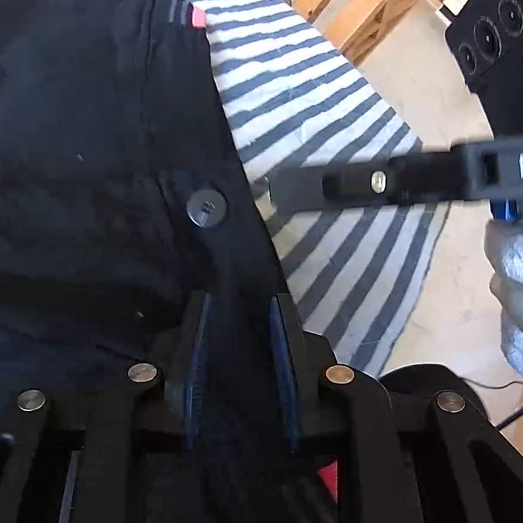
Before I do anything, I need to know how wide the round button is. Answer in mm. approximately 19 mm
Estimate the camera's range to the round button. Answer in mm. approximately 169 mm
